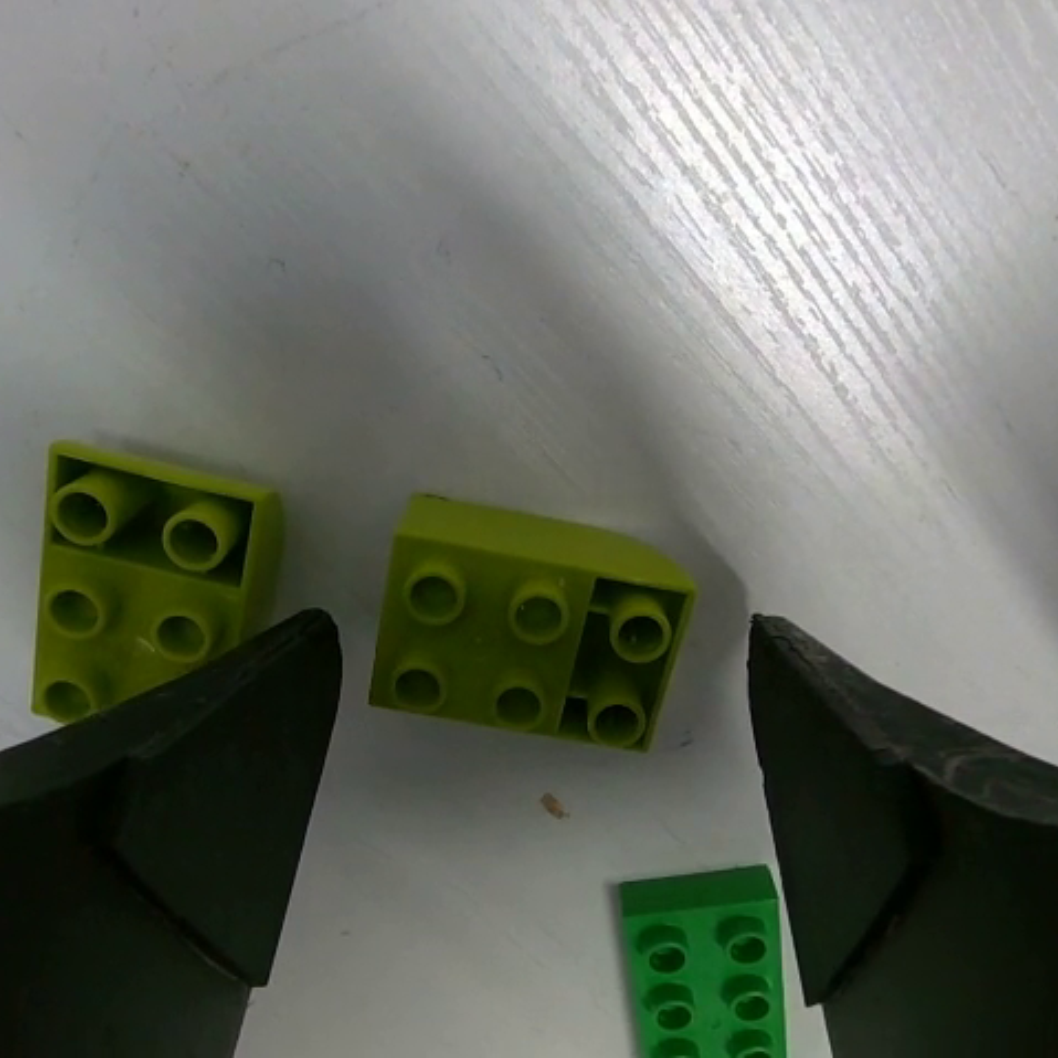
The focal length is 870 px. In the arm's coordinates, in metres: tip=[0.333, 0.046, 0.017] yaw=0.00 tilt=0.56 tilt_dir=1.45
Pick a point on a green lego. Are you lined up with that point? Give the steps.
Green lego: at (526, 621)
Going straight down, the gripper lands at: (539, 633)
Gap right in the image: about -0.002 m
Gap up in the image: about 0.009 m
Image right, in the arm's axes = (cos(yaw), sin(yaw)) = (cos(0.00), sin(0.00)) = (1.000, 0.000)
Image up, in the arm's axes = (-sin(yaw), cos(yaw)) = (0.000, 1.000)
Move = gap right * image right + gap up * image up = -0.002 * (1.000, 0.000) + 0.009 * (0.000, 1.000) = (-0.002, 0.009) m
New position = tip + move = (0.333, 0.046) + (-0.002, 0.009) = (0.331, 0.055) m
Distance to move = sqrt((-0.002)^2 + 0.009^2) = 0.009 m
Lined up (within 0.02 m)? 0.009 < 0.02, so yes
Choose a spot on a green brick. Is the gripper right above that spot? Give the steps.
Green brick: at (699, 930)
Going straight down, the gripper lands at: (539, 633)
Gap right in the image: about 0.031 m
Gap up in the image: about -0.067 m
Image right, in the arm's axes = (cos(yaw), sin(yaw)) = (cos(0.00), sin(0.00)) = (1.000, 0.000)
Image up, in the arm's axes = (-sin(yaw), cos(yaw)) = (0.000, 1.000)
Move = gap right * image right + gap up * image up = 0.031 * (1.000, 0.000) + (-0.067) * (0.000, 1.000) = (0.031, -0.067) m
New position = tip + move = (0.333, 0.046) + (0.031, -0.067) = (0.364, -0.021) m
Distance to move = sqrt(0.031^2 + (-0.067)^2) = 0.074 m
Lined up (within 0.02 m)? 0.074 >= 0.02, so no
